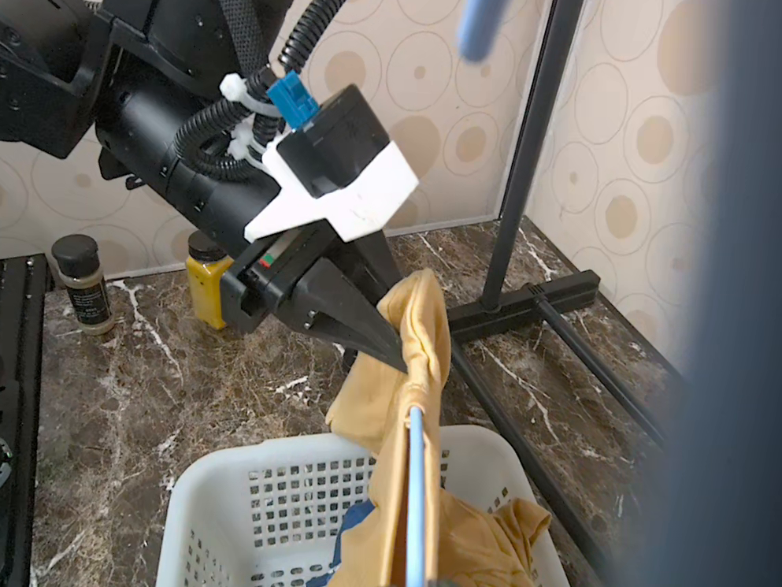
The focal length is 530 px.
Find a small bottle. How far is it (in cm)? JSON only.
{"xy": [79, 265], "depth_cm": 54.0}
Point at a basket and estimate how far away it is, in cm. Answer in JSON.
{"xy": [262, 501], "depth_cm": 41.8}
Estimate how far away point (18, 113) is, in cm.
24.0
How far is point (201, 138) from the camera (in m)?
0.255
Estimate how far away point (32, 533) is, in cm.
44.0
